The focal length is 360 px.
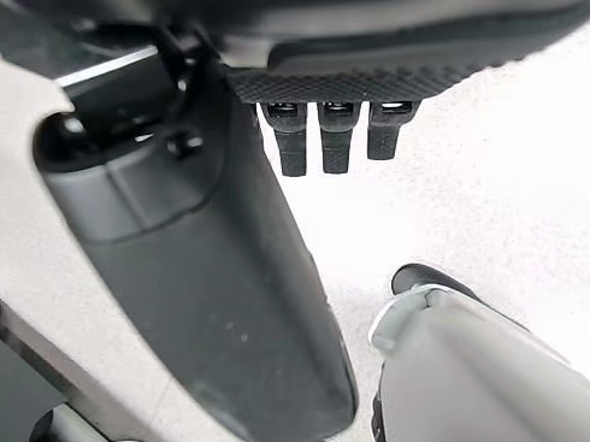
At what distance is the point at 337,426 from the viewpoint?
97 millimetres

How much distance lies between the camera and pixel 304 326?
0.266 ft

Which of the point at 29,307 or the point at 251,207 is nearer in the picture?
the point at 251,207

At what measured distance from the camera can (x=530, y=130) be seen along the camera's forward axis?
45.0 centimetres

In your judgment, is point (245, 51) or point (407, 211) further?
point (407, 211)

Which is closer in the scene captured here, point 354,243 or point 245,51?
point 245,51

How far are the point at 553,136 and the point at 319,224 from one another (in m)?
0.315

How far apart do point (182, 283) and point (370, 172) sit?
0.466 meters

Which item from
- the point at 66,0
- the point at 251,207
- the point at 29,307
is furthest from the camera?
the point at 29,307

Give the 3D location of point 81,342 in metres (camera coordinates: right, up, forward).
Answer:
(-0.366, -0.207, 0.631)

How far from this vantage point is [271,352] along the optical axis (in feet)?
0.254

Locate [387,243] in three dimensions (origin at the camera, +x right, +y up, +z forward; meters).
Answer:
(0.127, -0.031, 0.503)

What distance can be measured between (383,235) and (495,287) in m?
0.155

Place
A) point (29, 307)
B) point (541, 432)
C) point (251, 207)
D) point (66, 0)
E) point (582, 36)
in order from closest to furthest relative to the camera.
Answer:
point (66, 0), point (251, 207), point (541, 432), point (582, 36), point (29, 307)

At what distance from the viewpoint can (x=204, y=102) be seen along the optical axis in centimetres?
6.0

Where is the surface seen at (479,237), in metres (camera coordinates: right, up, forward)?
(0.241, -0.021, 0.474)

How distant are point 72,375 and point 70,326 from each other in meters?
0.083

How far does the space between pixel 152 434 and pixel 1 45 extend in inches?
26.80

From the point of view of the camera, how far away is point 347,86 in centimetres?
8.1

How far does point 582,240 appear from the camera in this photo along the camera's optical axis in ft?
1.469

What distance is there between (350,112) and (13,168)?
2.525ft

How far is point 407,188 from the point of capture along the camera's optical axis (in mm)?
493

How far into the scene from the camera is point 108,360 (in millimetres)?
614
